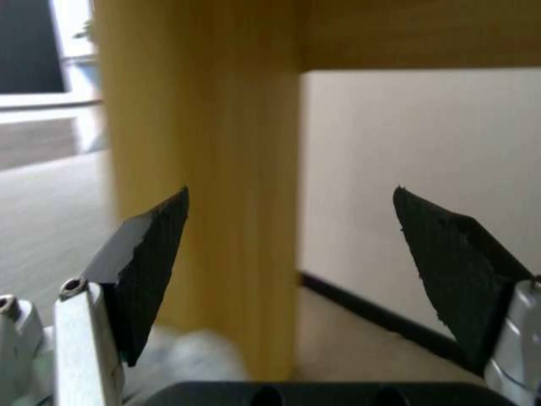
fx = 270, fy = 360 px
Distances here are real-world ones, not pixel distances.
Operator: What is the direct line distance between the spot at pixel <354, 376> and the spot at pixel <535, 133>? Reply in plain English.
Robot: 551 millimetres
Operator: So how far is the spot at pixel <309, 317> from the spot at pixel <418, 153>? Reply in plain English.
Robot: They're about 460 millimetres apart.
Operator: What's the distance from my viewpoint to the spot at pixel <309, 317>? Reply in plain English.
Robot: The spot at pixel <309, 317> sits about 831 millimetres away.
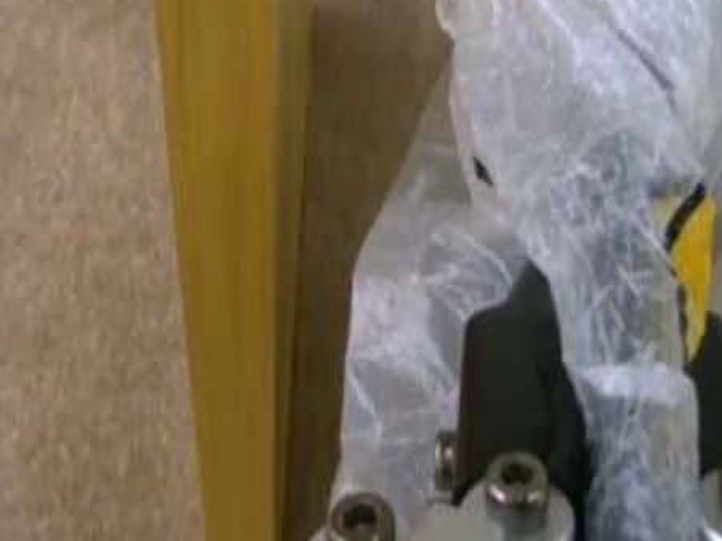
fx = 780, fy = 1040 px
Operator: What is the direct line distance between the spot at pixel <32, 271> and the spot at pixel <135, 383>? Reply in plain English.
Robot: 76 millimetres
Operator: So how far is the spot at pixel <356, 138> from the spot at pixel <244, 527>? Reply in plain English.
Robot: They're about 296 millimetres apart.
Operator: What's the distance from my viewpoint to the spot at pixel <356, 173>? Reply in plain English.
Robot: The spot at pixel <356, 173> sits about 511 millimetres away.
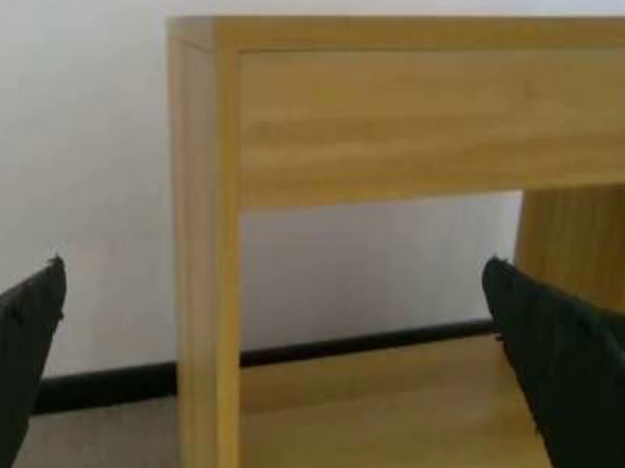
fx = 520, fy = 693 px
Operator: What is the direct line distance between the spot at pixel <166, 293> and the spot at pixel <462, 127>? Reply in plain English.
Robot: 578 millimetres
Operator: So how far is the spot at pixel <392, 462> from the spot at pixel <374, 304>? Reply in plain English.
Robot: They're about 379 millimetres apart.
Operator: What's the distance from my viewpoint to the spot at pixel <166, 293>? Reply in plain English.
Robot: The spot at pixel <166, 293> sits about 811 millimetres away.
